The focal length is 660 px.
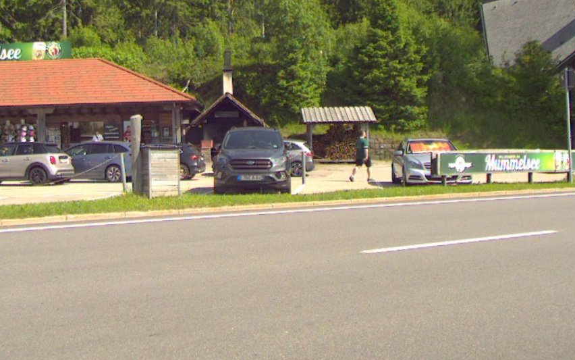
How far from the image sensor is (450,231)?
991 cm

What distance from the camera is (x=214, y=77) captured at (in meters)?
43.4

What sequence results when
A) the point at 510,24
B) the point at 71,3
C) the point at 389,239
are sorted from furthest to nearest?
the point at 510,24
the point at 71,3
the point at 389,239

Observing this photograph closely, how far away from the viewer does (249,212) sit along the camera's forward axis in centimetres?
1092

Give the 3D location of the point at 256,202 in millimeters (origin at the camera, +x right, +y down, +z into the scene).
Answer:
(-583, 398, 12128)

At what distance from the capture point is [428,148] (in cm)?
1704

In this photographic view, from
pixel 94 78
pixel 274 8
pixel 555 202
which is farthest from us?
pixel 274 8

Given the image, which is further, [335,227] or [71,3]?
[71,3]

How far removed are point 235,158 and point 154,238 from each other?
7.16m

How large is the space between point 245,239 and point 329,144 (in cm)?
2802

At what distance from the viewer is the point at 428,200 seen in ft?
45.0

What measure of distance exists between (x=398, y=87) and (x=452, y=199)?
2561cm

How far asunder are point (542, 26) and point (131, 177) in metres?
62.6

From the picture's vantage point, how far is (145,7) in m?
73.1

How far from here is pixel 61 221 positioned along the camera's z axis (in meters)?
9.13

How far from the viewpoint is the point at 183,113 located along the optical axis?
38275 millimetres

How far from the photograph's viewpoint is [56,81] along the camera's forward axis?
111 feet

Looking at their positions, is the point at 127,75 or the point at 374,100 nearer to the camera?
the point at 127,75

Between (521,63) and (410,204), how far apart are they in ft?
110

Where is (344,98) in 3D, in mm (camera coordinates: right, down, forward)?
(3317, -4802, 41306)

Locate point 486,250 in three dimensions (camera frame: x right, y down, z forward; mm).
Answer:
(2312, 785, 8573)

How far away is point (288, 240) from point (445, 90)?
1354 inches

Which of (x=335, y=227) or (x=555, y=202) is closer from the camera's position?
(x=335, y=227)
